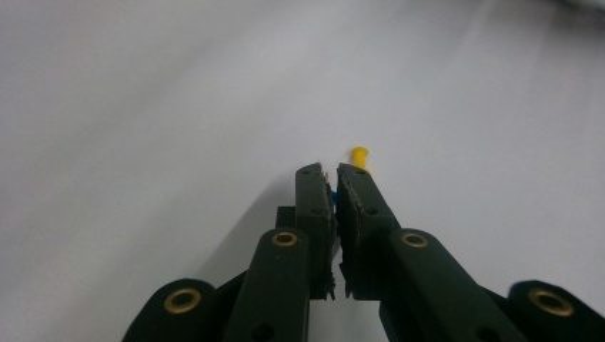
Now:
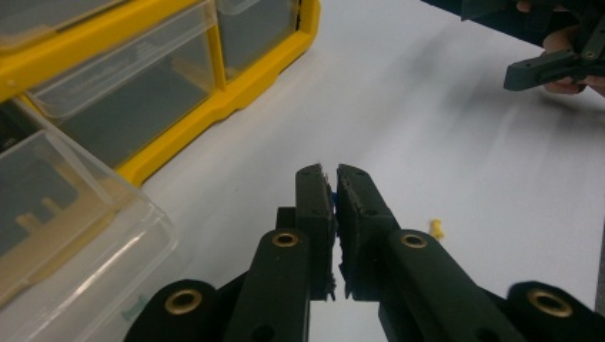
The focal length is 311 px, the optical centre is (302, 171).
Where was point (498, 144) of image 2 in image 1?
[470, 40]
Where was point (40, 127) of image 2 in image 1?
out of view
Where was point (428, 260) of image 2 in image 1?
on the gripper
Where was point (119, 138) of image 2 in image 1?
out of view
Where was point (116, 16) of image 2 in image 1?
out of view
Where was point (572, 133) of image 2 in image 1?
[571, 34]
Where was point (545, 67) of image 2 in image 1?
moved
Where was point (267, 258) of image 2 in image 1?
on the gripper
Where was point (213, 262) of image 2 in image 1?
out of view
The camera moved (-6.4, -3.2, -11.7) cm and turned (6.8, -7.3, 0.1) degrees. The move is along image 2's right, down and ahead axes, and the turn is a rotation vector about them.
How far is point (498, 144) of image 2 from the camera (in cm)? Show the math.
In image 1: (470, 40)
Lens distortion: small
With the camera's turn undone = (470, 40) rotated by (-6.8, 7.3, -0.1) degrees = (516, 73)
Disparity in y = 73 - 144 = -71 px
Pixels from centre = 73 - 171 = -98 px
Depth = (focal length · move down - pixels from centre · move ahead) / disparity = (311 · (-3.2) - (-98) · (-11.7)) / (-71) = (-995.2 - 1146.6) / (-71) = -2141.8 / (-71) = 30.2 cm
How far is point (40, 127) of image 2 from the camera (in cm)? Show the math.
In image 1: out of view, so can't triangulate
Depth ≈ 13.9 cm
